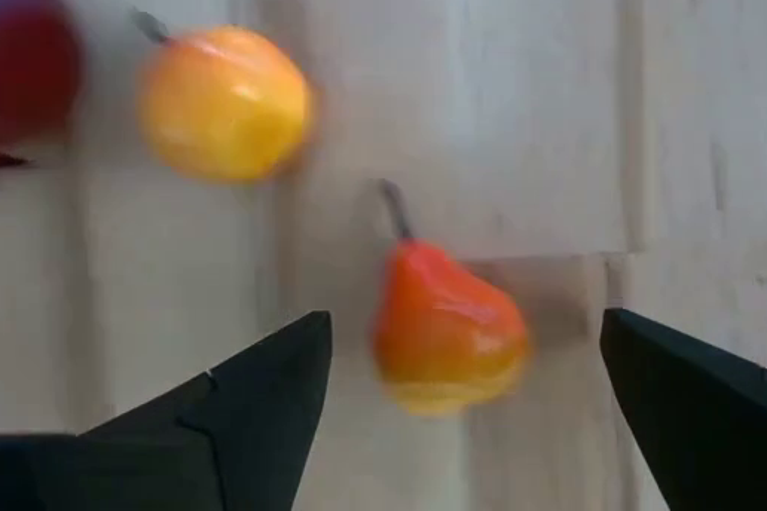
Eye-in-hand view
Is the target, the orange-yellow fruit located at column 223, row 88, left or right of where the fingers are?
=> Left
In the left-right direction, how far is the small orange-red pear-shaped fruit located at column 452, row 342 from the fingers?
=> 0.6 centimetres to the left
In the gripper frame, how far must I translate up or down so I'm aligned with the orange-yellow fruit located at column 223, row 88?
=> 5.2 centimetres up
